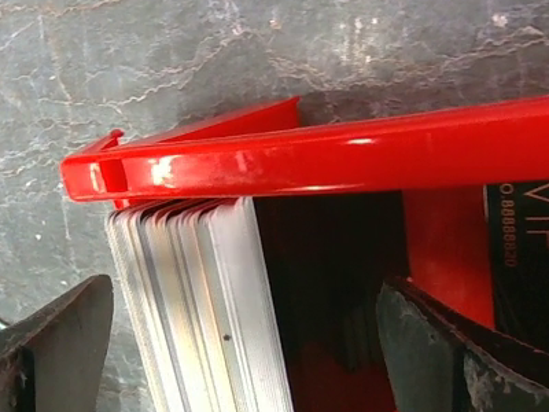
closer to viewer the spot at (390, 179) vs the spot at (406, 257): The spot at (390, 179)
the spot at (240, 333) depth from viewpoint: 12 centimetres
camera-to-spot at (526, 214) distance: 13 centimetres
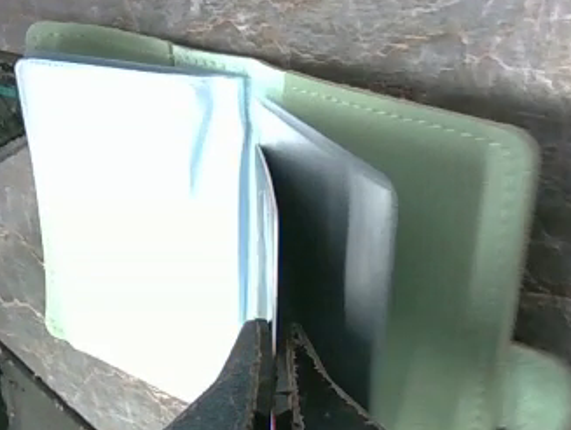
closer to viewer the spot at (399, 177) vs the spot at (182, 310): The spot at (399, 177)
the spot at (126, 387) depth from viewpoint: 25 centimetres
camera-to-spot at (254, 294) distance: 17 centimetres
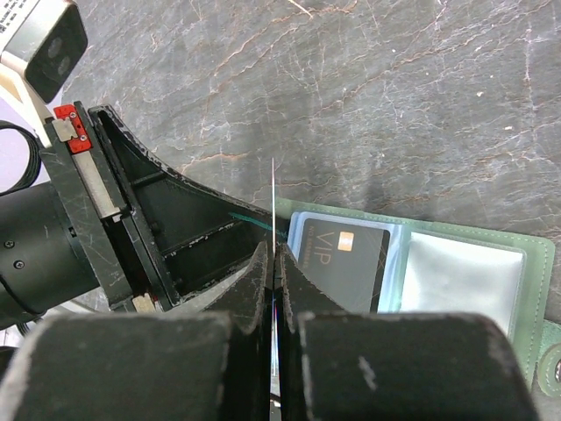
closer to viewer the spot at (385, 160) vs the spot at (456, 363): The spot at (456, 363)
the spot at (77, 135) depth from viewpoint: 14 centimetres
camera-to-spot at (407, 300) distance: 21 centimetres
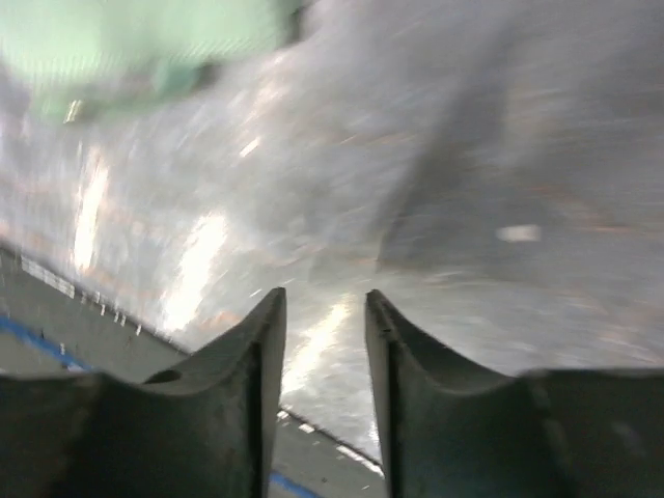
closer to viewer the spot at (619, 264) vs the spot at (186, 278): The spot at (619, 264)
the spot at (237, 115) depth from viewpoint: 15 centimetres
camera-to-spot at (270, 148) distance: 15 centimetres
